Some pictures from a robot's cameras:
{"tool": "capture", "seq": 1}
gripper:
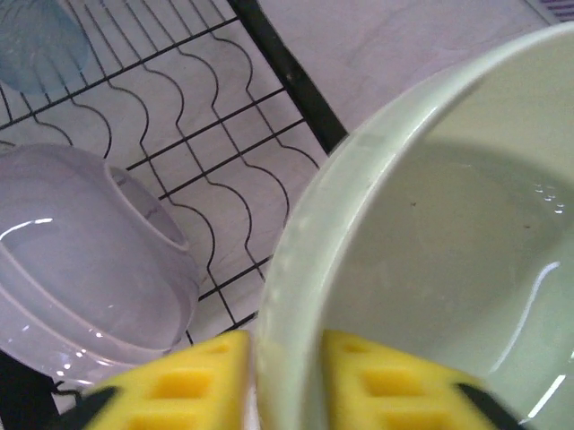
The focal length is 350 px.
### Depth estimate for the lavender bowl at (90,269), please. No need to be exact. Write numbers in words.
fifteen centimetres

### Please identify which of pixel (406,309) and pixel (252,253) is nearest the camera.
pixel (406,309)

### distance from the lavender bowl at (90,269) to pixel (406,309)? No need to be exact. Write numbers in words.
thirteen centimetres

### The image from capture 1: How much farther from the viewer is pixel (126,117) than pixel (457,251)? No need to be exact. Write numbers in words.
eighteen centimetres

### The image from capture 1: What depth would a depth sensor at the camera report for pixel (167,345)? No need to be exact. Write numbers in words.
nineteen centimetres

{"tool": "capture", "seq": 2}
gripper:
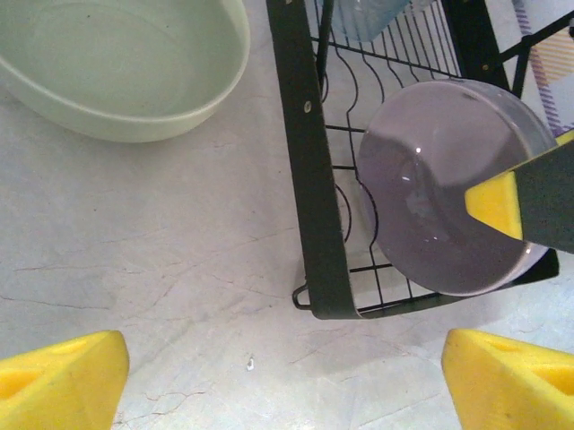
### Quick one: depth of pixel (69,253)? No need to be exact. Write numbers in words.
twenty-one centimetres

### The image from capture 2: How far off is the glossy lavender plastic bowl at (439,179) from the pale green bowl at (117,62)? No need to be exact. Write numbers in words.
twenty-six centimetres

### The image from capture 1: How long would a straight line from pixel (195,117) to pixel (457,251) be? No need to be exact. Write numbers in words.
twenty-six centimetres

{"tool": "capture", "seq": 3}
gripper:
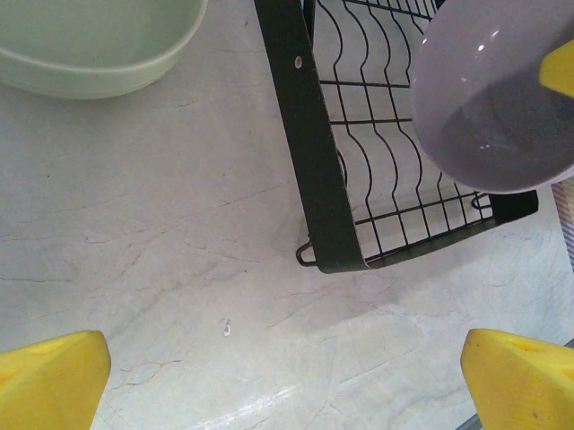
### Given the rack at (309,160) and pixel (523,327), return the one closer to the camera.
the rack at (309,160)

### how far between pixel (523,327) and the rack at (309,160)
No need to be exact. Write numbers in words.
forty centimetres

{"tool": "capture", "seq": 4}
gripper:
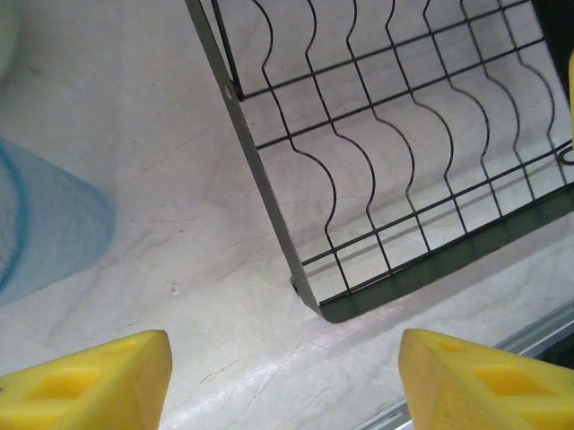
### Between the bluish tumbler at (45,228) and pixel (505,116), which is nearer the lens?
the bluish tumbler at (45,228)

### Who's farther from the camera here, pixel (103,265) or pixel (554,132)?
pixel (554,132)

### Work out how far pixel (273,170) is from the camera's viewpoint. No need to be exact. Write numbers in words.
twenty-eight centimetres

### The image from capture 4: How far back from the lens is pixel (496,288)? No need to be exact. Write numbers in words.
thirty-one centimetres

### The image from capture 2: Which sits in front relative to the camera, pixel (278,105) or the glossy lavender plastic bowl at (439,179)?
the glossy lavender plastic bowl at (439,179)

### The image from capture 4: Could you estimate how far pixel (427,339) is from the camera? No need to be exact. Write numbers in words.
eight centimetres

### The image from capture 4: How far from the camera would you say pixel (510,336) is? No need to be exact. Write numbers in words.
thirty-one centimetres

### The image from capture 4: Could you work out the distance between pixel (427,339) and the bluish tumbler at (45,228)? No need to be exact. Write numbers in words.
twenty-six centimetres

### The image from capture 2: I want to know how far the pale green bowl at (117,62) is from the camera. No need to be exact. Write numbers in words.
twenty-six centimetres

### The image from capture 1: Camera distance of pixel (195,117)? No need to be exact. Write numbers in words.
thirty-three centimetres

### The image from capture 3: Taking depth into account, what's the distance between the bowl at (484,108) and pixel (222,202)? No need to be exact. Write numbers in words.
twenty-one centimetres

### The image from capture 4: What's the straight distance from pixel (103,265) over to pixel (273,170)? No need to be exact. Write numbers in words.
fourteen centimetres

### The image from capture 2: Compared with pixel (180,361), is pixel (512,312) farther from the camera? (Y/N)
Y

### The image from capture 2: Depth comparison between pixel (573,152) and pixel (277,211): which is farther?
pixel (277,211)

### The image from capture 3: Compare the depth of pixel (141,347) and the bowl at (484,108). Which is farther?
the bowl at (484,108)

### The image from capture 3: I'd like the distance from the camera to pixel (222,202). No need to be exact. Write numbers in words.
twenty-six centimetres

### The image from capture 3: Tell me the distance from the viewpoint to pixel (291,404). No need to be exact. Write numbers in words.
twenty-six centimetres

